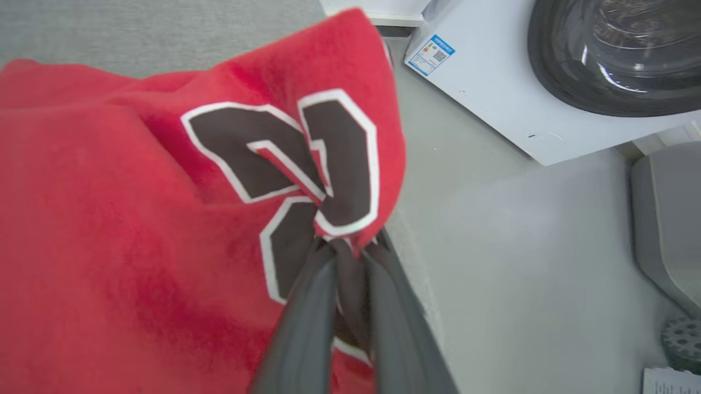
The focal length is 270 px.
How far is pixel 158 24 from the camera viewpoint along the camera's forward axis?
16.0 cm

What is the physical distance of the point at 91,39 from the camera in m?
0.141

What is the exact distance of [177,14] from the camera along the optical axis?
16.8cm

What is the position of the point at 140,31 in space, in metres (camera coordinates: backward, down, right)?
(-0.154, -0.097, -0.125)

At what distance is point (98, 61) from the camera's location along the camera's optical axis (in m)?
0.140

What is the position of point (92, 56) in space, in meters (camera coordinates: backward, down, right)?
(-0.139, -0.075, -0.140)

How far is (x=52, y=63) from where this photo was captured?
129mm

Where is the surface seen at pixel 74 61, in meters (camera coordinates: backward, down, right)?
(-0.134, -0.070, -0.146)

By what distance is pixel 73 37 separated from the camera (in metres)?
0.137

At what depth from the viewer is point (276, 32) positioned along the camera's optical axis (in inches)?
8.19

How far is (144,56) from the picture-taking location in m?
0.151

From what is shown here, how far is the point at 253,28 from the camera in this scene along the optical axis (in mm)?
197
